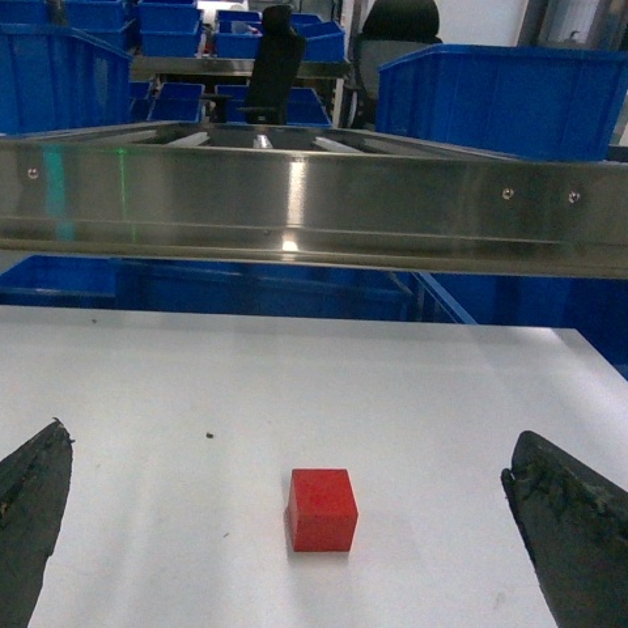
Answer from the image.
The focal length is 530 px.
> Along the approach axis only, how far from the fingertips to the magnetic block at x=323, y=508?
13.3 centimeters.
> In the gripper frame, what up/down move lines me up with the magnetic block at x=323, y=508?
Down 17.3 centimeters.
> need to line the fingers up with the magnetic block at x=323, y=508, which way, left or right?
Right.
